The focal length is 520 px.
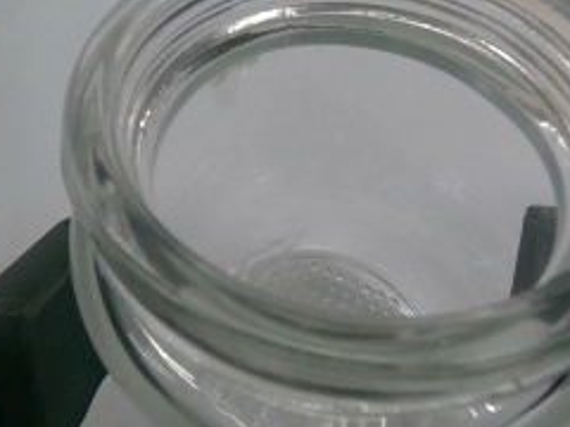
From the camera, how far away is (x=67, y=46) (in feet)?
0.805

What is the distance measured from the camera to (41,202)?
0.192 m

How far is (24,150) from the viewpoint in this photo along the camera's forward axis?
20.7 cm

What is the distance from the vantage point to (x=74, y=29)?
0.253 meters

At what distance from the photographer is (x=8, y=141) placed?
0.210 metres

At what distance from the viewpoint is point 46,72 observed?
0.768 feet

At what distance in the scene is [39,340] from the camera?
0.066 metres
